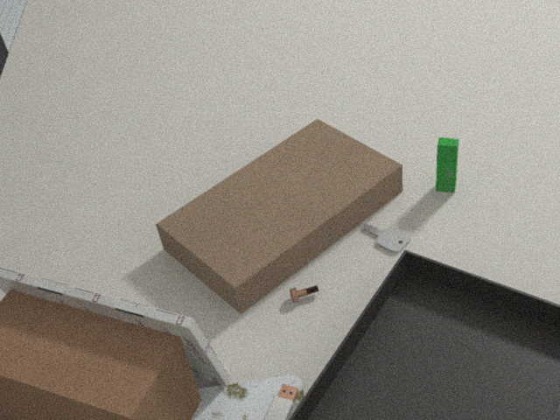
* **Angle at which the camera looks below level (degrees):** 43
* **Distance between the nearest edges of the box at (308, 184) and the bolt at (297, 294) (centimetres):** 1.5
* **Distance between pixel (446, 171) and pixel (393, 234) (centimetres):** 7.6
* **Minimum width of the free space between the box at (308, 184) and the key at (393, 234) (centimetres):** 0.4
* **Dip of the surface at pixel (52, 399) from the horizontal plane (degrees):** 90
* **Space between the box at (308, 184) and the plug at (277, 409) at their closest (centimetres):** 8.0
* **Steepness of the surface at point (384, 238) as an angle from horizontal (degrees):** 1
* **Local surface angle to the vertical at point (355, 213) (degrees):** 0
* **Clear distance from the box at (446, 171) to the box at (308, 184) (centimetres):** 2.9
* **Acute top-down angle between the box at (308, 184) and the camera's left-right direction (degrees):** 42
